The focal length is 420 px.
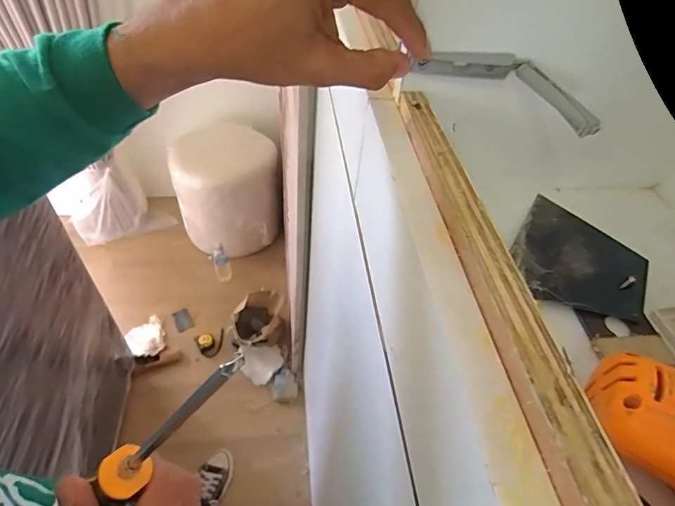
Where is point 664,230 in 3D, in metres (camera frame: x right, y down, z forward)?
(0.294, -0.020, 0.374)

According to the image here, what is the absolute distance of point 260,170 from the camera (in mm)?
1685

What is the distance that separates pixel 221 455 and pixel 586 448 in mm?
1384

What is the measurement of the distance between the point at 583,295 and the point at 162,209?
200.4 centimetres

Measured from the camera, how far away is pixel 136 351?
147.7 cm

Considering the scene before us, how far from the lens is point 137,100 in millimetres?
287

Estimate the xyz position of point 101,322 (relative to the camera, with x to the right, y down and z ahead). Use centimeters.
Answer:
(-69.6, 20.4, 122.7)

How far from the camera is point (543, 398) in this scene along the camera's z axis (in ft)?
0.501

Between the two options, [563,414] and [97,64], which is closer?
[563,414]

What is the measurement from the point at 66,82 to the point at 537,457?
330mm

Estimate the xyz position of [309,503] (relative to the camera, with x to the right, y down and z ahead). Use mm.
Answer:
(-86, 760, 1260)

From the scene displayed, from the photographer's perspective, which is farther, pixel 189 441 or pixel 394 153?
pixel 189 441

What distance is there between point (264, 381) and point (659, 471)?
140.0cm

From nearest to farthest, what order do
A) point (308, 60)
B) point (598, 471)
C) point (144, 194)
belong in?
point (598, 471)
point (308, 60)
point (144, 194)

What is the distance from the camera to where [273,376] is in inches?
59.21

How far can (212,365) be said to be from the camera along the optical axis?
1.545 metres

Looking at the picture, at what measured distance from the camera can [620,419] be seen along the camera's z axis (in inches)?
8.20

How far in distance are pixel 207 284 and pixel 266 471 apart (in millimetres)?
836

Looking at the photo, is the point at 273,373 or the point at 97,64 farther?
the point at 273,373

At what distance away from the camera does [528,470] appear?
14.7cm

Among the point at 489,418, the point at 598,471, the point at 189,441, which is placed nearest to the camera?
the point at 598,471

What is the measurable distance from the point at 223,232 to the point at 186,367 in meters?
0.582

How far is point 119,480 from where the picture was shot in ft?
0.743
